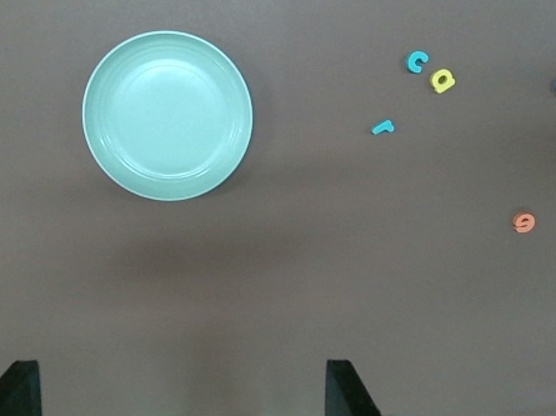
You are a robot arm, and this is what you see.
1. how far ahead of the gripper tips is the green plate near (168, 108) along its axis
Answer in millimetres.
431
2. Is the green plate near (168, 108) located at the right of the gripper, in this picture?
No
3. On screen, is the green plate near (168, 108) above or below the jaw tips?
Above
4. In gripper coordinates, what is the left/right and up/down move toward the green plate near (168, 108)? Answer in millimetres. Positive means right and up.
[-47, 121]
